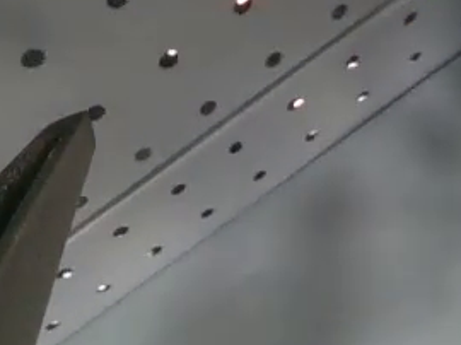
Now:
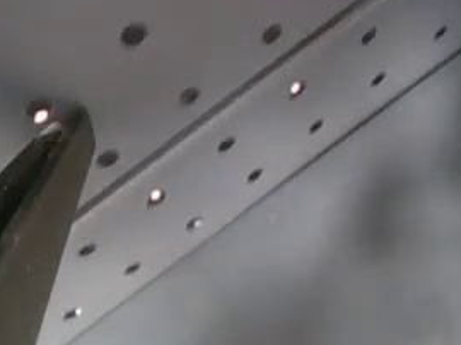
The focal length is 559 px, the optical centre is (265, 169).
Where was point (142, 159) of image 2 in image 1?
[169, 156]
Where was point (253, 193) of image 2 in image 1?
[259, 189]
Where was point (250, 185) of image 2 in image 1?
[256, 183]
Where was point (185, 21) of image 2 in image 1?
[207, 46]
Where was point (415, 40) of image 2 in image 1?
[394, 63]
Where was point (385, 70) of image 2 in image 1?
[368, 89]
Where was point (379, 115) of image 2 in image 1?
[365, 127]
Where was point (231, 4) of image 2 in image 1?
[243, 33]
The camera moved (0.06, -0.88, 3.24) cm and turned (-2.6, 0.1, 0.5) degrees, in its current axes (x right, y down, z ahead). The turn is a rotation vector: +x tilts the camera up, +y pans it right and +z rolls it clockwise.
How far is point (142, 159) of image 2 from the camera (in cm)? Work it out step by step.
Match in image 1: (169, 156)
Lens distortion: small
With the camera's turn undone = (169, 156) rotated by (2.6, -0.1, -0.5) degrees = (168, 131)
Disparity in y = 131 - 159 = -28 px
Pixels from centre = 131 - 169 = -38 px
Depth = (focal length * move down - pixels from centre * move ahead) / disparity = (559 * (-0.88) - (-38) * 3.24) / (-28) = (-491.92 - (-123.12)) / (-28) = -368.8 / (-28) = 13.2 cm
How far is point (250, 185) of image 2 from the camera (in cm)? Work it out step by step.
Match in image 1: (256, 183)
Lens distortion: small
With the camera's turn undone = (256, 183) rotated by (2.6, -0.1, -0.5) degrees = (255, 158)
Disparity in y = 158 - 185 = -27 px
Pixels from centre = 158 - 169 = -11 px
Depth = (focal length * move down - pixels from centre * move ahead) / disparity = (559 * (-0.88) - (-11) * 3.24) / (-27) = (-491.92 - (-35.64)) / (-27) = -456.28 / (-27) = 16.9 cm
